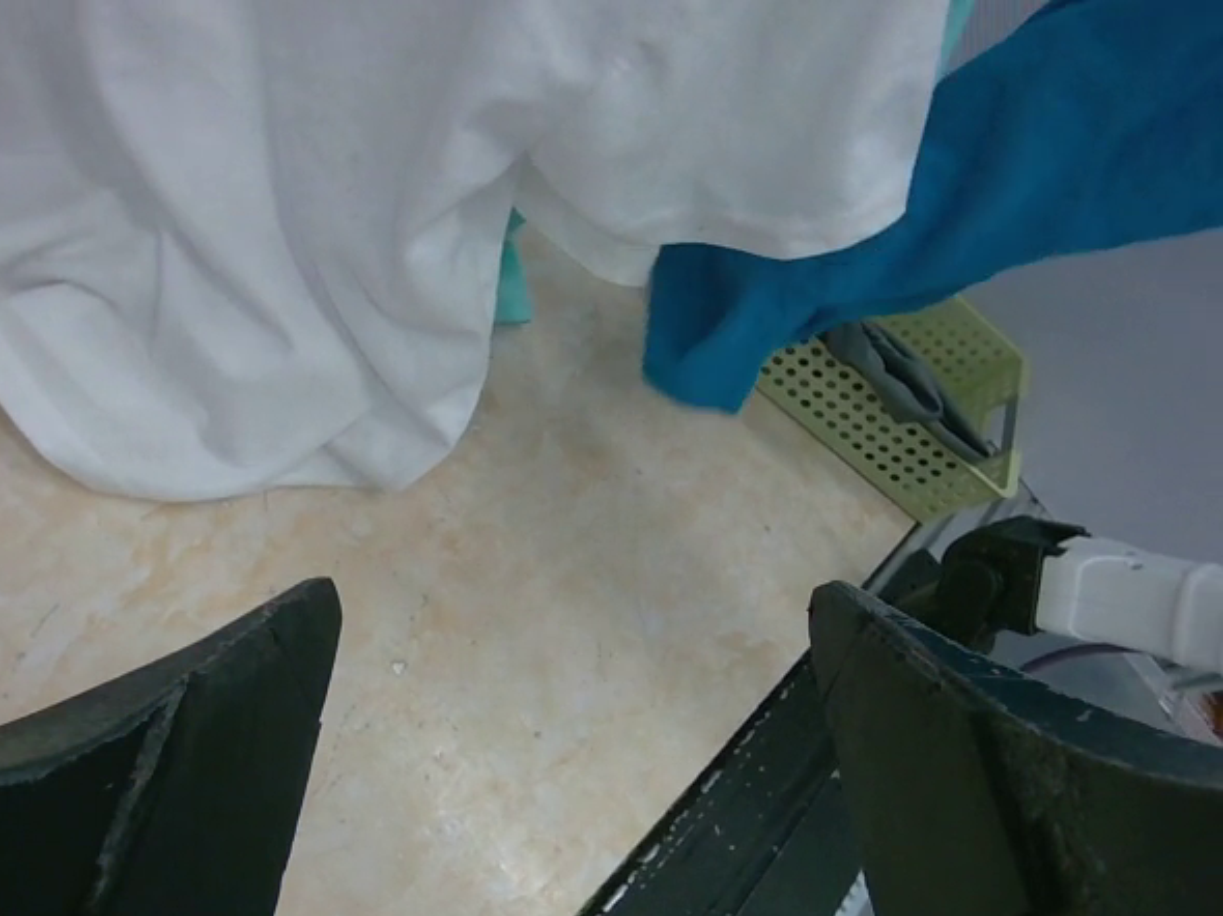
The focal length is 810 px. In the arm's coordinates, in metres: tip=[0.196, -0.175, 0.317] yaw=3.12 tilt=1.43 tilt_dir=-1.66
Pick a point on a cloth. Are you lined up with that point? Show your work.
Cloth: pixel (202, 229)
Where the gripper would land if lowered vertically: (305, 836)
Offset right in the picture: about -0.109 m
Offset up in the picture: about 0.243 m
Picture right, in the arm's axes = (cos(yaw), sin(yaw)) = (cos(3.12), sin(3.12)) = (-1.000, 0.022)
Picture up, in the arm's axes = (-sin(yaw), cos(yaw)) = (-0.022, -1.000)
Move = offset right * picture right + offset up * picture up = -0.109 * (-1.000, 0.022) + 0.243 * (-0.022, -1.000) = (0.104, -0.245) m
New position = tip + move = (0.196, -0.175) + (0.104, -0.245) = (0.300, -0.420) m
Distance to move = sqrt(0.104^2 + (-0.245)^2) = 0.266 m
Lined up (within 0.02 m)? 0.266 >= 0.02, so no
